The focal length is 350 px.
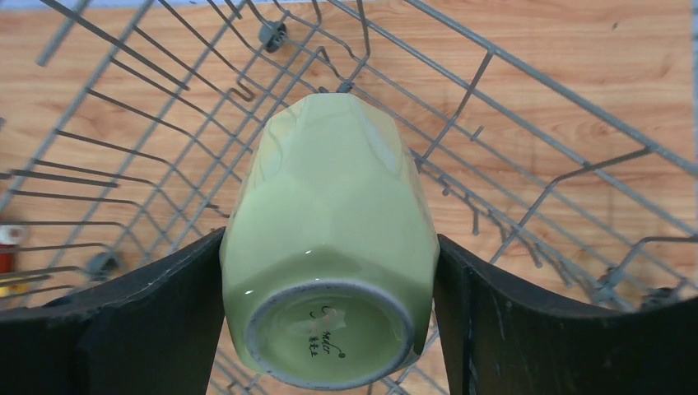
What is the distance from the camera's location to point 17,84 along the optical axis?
0.465 m

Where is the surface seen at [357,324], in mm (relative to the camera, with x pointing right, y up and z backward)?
(4, -40, -108)

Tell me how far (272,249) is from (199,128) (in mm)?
367

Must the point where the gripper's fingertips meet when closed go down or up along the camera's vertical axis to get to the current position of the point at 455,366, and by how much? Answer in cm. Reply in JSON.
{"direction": "down", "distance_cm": 3.5}

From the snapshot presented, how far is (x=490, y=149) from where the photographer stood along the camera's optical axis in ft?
1.228

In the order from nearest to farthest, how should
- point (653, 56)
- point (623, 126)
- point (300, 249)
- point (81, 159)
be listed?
point (300, 249) < point (623, 126) < point (653, 56) < point (81, 159)

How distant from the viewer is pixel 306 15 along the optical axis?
16.56 inches

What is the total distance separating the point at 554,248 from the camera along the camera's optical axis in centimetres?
35.7

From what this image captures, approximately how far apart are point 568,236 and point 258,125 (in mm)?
355

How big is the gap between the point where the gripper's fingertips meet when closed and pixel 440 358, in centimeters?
27.8

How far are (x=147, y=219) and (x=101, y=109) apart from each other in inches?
6.19

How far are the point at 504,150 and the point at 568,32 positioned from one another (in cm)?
14.7

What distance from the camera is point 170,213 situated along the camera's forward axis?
41.7 cm

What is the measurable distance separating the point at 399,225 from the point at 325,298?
3.0 cm

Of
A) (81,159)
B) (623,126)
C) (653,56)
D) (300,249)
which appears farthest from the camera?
(81,159)

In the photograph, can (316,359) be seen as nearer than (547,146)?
Yes

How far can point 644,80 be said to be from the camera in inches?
14.27

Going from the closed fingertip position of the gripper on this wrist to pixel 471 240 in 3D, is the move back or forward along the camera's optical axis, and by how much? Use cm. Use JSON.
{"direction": "forward", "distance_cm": 22.0}

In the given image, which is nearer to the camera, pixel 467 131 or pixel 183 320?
pixel 183 320

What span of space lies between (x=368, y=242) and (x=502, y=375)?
0.045 m

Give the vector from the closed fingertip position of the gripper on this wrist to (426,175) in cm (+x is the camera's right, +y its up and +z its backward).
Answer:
(9.4, 3.9, -23.3)

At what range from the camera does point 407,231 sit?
107 mm

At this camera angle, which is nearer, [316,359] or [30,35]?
[316,359]

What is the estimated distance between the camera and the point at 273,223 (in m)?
0.104

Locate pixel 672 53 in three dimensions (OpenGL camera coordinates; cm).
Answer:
(33.8, 14.6, -36.2)

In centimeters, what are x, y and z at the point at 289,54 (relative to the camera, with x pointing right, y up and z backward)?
(-6.7, 16.7, -41.8)

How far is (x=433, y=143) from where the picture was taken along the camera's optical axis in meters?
0.384
